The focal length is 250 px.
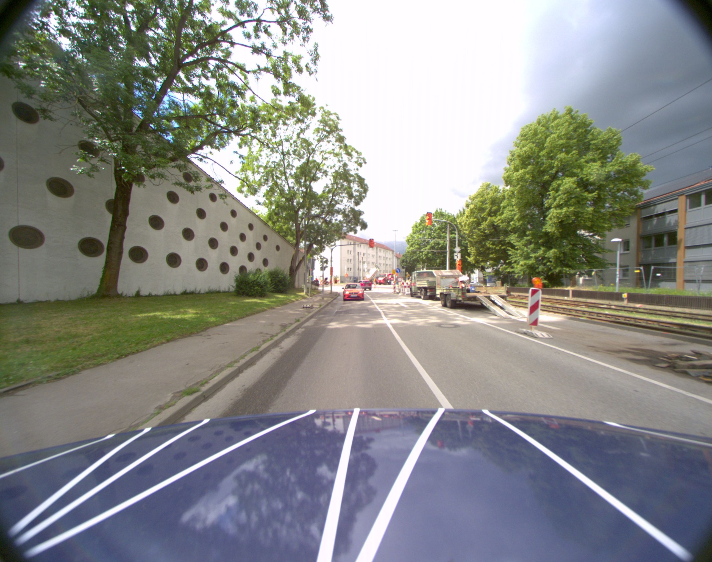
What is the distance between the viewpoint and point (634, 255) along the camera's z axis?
23.8 m

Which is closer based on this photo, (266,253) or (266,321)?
(266,321)

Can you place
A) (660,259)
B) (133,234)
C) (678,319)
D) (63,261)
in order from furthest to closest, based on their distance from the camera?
(660,259)
(133,234)
(63,261)
(678,319)

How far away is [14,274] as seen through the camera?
10.3 m

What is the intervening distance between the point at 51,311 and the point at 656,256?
129 ft

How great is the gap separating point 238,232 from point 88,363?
61.3ft

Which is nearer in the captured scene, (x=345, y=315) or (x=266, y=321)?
(x=266, y=321)

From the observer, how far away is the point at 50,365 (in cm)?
437

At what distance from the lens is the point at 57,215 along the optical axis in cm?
1139

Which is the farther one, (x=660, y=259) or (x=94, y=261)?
(x=660, y=259)

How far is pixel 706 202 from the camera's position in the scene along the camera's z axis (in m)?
18.1

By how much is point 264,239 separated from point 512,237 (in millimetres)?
26939

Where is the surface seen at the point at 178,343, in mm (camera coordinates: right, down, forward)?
(-4472, 1504, 6261)

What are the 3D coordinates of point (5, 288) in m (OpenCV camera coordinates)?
(-14.18, 0.18, 10.09)

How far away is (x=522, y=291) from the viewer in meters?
24.0

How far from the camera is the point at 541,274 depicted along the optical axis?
24.7m

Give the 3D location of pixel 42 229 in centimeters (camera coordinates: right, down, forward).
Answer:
(-1382, -238, 1097)

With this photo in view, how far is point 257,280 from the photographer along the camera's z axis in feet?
54.5

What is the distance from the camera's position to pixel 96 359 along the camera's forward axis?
470cm

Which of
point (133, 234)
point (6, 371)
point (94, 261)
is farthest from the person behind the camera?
point (133, 234)

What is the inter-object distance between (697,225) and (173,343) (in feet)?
106

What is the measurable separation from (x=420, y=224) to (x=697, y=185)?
31758mm

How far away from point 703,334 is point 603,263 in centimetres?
2007
